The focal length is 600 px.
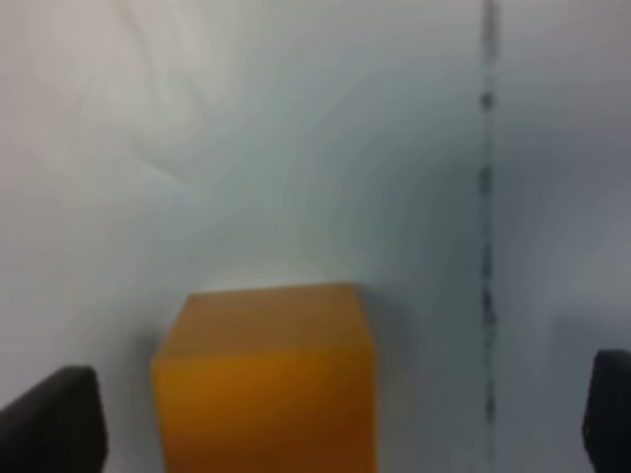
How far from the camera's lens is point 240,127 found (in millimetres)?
151

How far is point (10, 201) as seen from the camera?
15.0cm

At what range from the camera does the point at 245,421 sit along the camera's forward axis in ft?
0.410

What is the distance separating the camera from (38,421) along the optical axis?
96 mm

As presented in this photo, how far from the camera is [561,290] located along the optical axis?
16.6 cm

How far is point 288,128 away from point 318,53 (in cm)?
2.0

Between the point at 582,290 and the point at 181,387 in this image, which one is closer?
the point at 181,387

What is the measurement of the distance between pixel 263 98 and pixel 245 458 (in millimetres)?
84

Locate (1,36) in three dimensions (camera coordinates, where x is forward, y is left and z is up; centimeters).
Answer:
(14.1, 7.4, 4.7)

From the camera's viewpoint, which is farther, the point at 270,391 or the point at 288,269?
the point at 288,269

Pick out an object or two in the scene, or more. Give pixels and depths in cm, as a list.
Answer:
- orange block (267,385): 12.3 cm

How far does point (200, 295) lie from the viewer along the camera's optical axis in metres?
0.159

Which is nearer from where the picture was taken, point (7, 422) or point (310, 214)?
point (7, 422)

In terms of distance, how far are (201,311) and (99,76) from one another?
0.061 metres

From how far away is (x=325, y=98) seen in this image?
151 millimetres

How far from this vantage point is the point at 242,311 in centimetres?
14.5

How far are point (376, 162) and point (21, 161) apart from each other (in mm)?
88

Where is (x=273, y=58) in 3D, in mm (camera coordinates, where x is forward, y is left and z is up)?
(147, 11, 44)
